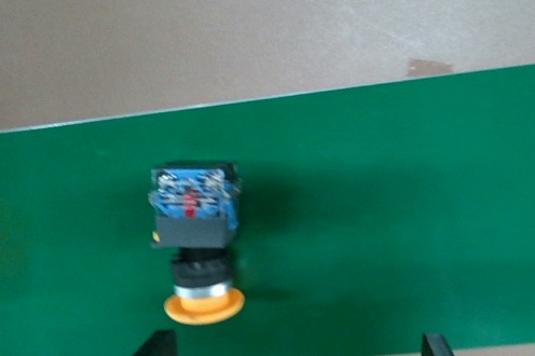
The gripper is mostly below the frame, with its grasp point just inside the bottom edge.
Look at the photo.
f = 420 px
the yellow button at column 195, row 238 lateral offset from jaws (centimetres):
5.0 left
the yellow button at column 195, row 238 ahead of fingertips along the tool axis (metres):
0.028
